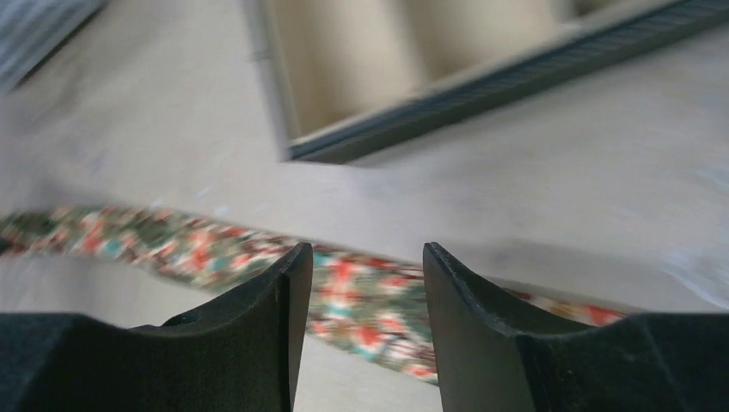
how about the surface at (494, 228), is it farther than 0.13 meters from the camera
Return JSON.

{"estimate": true}

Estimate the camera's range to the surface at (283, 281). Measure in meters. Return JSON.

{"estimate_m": 0.101}

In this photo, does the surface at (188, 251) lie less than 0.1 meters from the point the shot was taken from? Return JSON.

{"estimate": false}

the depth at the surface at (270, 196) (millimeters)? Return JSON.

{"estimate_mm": 242}

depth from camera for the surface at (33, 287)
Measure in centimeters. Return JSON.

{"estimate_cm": 38.5}

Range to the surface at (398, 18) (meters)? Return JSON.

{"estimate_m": 0.193}

